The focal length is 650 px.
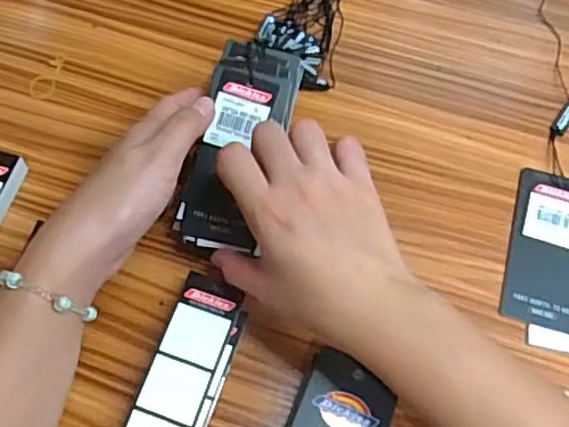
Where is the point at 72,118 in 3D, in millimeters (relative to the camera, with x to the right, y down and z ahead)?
(-159, -71, 473)

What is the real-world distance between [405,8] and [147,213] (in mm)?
308

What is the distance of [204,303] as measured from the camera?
0.39 metres

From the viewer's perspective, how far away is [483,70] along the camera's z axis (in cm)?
50.0

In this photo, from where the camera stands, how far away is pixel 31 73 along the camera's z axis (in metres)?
0.48

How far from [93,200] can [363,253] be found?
0.14m

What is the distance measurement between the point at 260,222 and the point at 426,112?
0.668 feet

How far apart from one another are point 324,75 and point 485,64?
12.3cm

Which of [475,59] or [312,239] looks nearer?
[312,239]

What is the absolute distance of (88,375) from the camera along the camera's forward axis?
38.6 centimetres

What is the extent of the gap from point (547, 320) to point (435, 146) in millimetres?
138

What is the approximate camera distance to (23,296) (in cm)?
29.7

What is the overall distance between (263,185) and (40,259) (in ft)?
0.39

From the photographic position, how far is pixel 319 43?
494 mm

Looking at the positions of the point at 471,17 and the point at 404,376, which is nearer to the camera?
the point at 404,376

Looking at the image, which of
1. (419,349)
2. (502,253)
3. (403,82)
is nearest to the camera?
(419,349)

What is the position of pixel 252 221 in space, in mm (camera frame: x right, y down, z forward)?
(-17, 4, 339)

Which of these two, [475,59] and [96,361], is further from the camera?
[475,59]

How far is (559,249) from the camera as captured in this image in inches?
17.17

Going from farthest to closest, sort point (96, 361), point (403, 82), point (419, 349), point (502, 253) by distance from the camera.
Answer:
point (403, 82) → point (502, 253) → point (96, 361) → point (419, 349)

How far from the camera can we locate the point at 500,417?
292 mm

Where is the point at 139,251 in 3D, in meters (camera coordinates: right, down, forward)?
(-0.094, 0.024, 0.414)

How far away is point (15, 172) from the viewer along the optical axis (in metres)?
0.42
